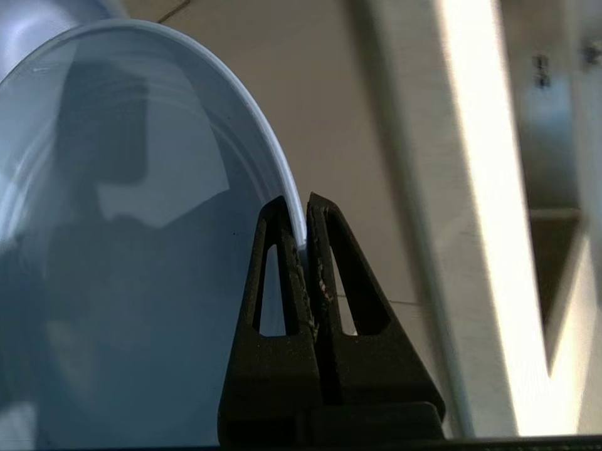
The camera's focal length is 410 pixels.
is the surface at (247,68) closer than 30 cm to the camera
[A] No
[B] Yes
[A] No
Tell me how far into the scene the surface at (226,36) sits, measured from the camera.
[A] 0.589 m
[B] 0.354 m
[B] 0.354 m
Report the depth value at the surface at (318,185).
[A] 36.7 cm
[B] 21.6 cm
[A] 36.7 cm
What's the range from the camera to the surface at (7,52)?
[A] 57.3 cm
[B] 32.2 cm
[B] 32.2 cm
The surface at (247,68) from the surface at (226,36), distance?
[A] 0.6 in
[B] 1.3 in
[B] 1.3 in
